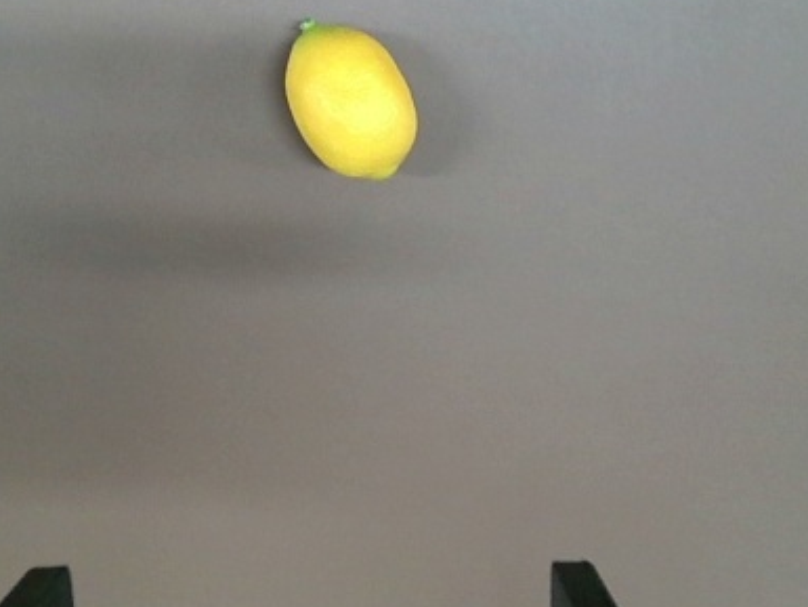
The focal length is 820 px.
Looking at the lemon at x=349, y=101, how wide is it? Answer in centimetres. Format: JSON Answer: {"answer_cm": 6.6}
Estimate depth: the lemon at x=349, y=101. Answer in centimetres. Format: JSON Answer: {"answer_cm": 38.8}
